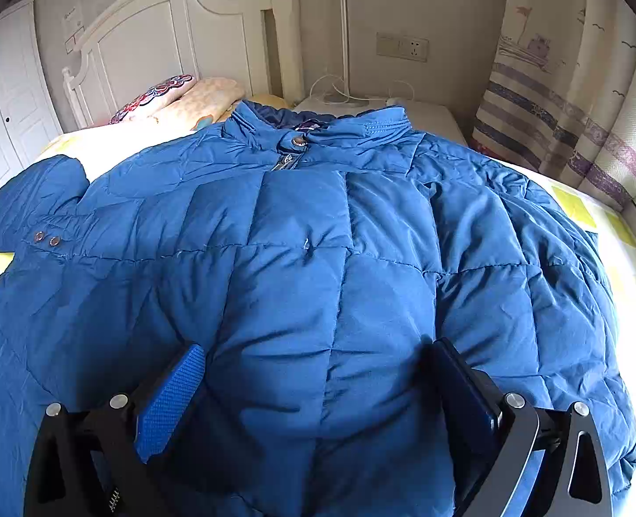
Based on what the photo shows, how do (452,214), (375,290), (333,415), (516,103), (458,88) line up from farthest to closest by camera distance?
(458,88) > (516,103) > (452,214) > (375,290) > (333,415)

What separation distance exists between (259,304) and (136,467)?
3.02 inches

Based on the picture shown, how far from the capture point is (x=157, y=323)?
0.360 feet

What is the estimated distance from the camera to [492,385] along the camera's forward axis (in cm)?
6.7

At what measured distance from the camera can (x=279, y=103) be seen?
82.0 centimetres

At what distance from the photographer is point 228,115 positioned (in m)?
0.782

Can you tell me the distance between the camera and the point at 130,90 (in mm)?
907

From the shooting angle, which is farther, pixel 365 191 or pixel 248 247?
pixel 365 191

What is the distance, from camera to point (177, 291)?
117 mm

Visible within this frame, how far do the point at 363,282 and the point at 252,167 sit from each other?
0.145 m

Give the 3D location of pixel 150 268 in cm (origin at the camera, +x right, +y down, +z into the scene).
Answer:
(-9.3, 0.5, 13.0)

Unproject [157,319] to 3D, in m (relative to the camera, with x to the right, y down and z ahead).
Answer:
(-0.076, 0.029, 0.111)

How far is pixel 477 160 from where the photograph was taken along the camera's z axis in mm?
200

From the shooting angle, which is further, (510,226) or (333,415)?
(510,226)

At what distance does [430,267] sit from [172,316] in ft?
0.406

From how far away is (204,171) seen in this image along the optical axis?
0.698 ft

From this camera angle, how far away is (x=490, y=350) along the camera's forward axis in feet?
0.302

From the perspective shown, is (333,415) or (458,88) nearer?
(333,415)

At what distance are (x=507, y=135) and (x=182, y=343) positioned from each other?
75.7cm

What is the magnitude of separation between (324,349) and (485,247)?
3.84 inches

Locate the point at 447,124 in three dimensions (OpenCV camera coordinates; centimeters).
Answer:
(38.2, -40.0, 67.2)

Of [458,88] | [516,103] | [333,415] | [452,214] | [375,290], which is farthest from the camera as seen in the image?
[458,88]

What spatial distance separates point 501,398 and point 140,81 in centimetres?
149.3
